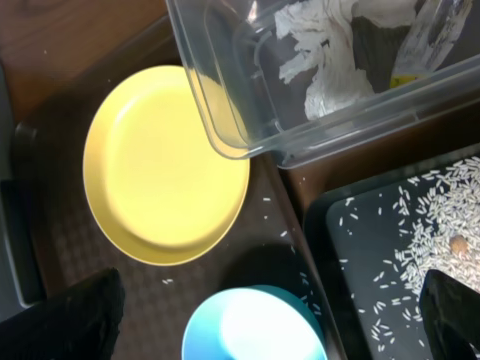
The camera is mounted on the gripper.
Question: I'm teleoperating. How do I nudge the gripper in its own frame to get to the light-blue bowl seen at (252, 324)? I need it in cm. Number only. Positive means right and down and forward.
Answer: [-1.5, 16.6, 13.6]

